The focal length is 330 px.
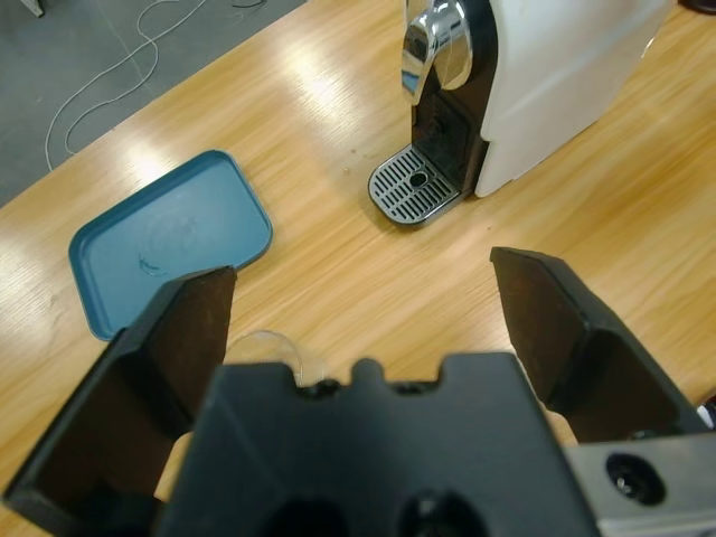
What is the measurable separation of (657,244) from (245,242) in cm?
44.2

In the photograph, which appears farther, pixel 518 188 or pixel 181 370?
pixel 518 188

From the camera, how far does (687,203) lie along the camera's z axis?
0.339 m

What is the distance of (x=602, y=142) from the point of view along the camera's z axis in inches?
14.55

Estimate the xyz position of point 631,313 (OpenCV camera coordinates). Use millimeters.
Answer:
(256, 23, 318)

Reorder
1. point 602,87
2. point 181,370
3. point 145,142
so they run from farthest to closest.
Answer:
1. point 145,142
2. point 602,87
3. point 181,370

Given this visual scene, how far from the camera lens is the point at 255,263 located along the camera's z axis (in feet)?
1.269

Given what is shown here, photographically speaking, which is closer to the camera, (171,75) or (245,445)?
(245,445)

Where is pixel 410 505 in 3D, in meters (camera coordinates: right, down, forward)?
(0.005, 0.026, 0.040)

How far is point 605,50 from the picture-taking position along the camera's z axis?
249mm

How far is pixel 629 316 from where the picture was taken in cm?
31.8

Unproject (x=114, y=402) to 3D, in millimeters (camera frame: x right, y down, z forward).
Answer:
(-52, 23, 68)

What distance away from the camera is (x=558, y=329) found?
0.083 metres

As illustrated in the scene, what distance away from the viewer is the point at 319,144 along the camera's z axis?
1.379ft

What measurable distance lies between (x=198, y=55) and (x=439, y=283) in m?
1.883

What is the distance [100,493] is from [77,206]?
533mm

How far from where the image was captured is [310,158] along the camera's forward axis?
41.6 centimetres

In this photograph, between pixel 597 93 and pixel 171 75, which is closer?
pixel 597 93

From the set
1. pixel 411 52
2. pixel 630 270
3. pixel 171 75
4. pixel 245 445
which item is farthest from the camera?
pixel 171 75

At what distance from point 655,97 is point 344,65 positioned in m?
0.383

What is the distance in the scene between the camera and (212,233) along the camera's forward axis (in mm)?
404

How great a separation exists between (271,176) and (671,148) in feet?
1.509

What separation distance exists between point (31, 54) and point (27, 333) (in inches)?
99.04
